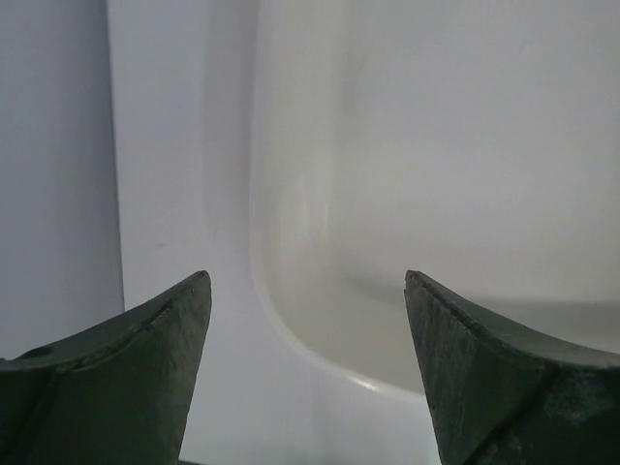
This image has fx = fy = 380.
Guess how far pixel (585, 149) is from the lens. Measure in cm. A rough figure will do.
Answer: 26 cm
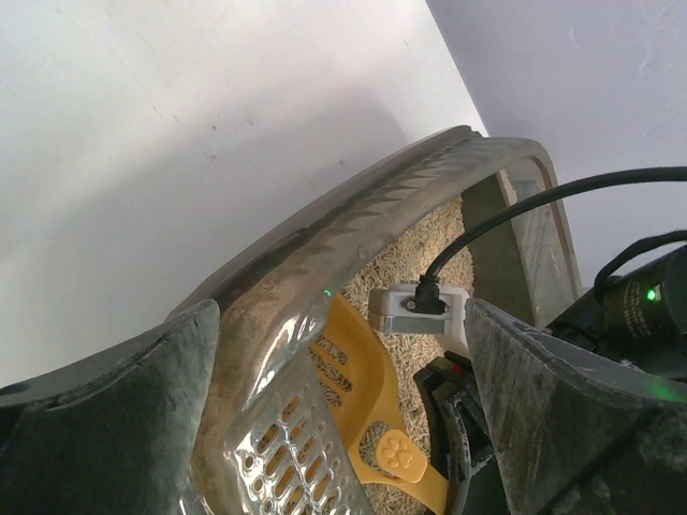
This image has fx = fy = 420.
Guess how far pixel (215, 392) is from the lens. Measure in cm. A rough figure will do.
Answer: 14 cm
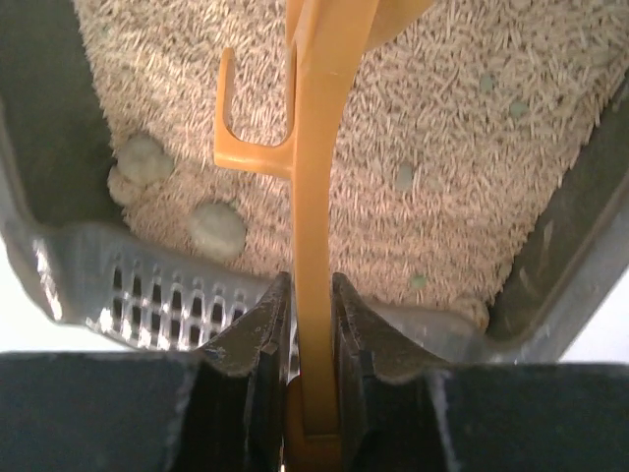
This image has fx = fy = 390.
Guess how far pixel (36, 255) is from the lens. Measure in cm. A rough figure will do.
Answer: 17 cm
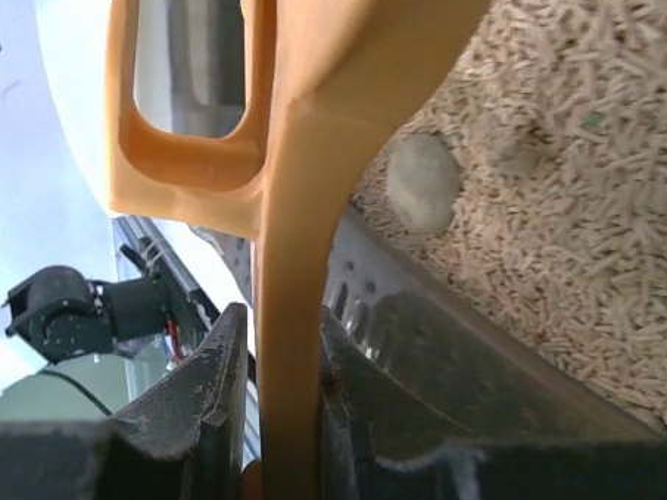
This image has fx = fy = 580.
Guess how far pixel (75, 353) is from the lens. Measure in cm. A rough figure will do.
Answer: 53 cm
